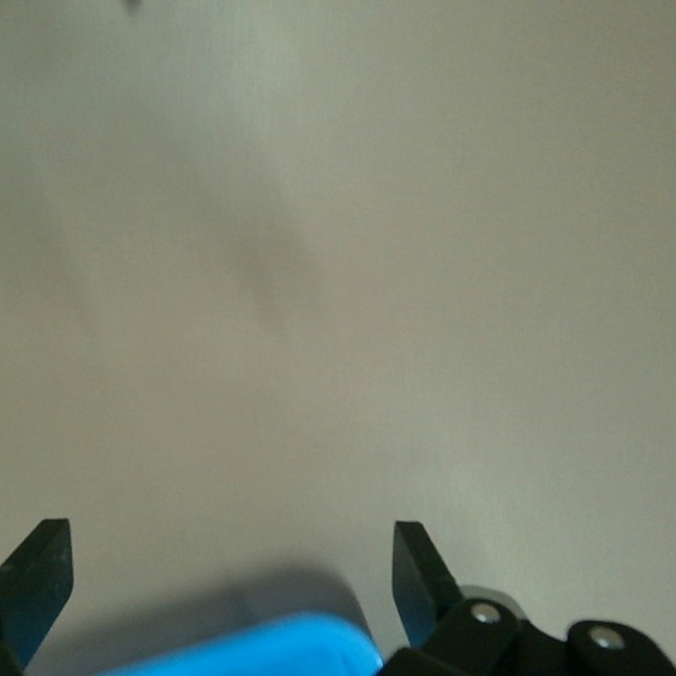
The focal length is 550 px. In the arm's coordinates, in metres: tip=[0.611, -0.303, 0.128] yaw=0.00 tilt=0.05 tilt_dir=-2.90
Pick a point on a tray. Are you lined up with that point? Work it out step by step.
Tray: at (264, 651)
Going straight down, the gripper lands at: (258, 434)
Gap right in the picture: about 0.003 m
Gap up in the picture: about -0.105 m
Picture right, in the arm's axes = (cos(yaw), sin(yaw)) = (cos(0.00), sin(0.00)) = (1.000, 0.000)
Picture up, in the arm's axes = (-sin(yaw), cos(yaw)) = (0.000, 1.000)
Move = gap right * picture right + gap up * picture up = 0.003 * (1.000, 0.000) + (-0.105) * (0.000, 1.000) = (0.003, -0.105) m
New position = tip + move = (0.611, -0.303) + (0.003, -0.105) = (0.614, -0.408) m
Length of the move = sqrt(0.003^2 + (-0.105)^2) = 0.105 m
Lined up (within 0.02 m)? 0.105 >= 0.02, so no
